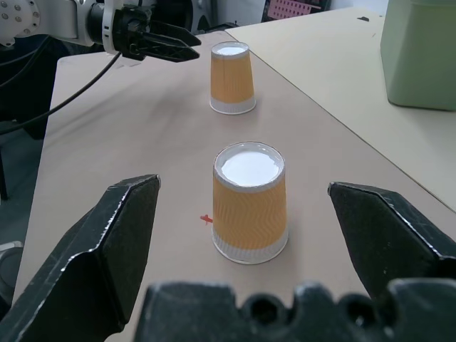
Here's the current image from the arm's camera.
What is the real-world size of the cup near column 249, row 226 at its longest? about 100 mm
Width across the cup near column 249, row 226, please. about 56 mm
